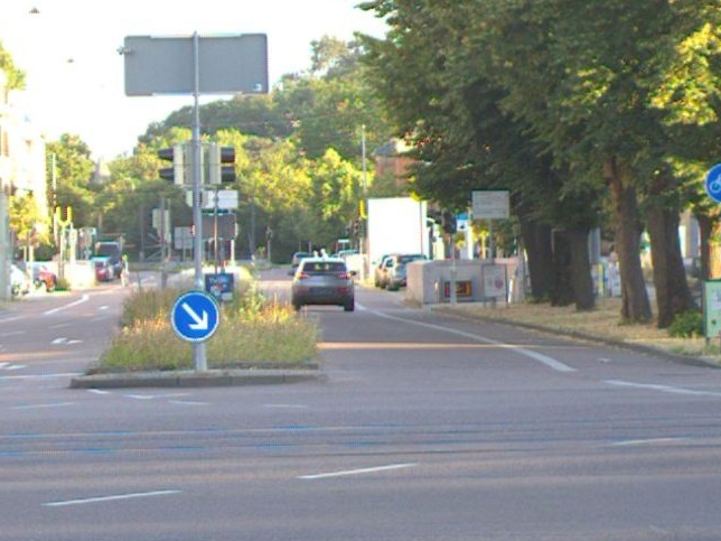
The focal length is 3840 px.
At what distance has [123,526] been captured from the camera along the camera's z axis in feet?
74.2

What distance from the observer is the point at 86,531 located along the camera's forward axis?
22370mm

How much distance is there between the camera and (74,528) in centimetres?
2265

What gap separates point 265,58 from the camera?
174 ft

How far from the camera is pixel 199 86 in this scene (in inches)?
2092

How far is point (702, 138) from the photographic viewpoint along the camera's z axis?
6777 centimetres

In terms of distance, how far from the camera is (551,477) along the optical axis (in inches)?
1052

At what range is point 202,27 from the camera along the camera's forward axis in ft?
174

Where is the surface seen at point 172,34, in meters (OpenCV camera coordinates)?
(-2.59, -3.25, 53.02)

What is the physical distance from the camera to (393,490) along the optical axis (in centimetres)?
2545
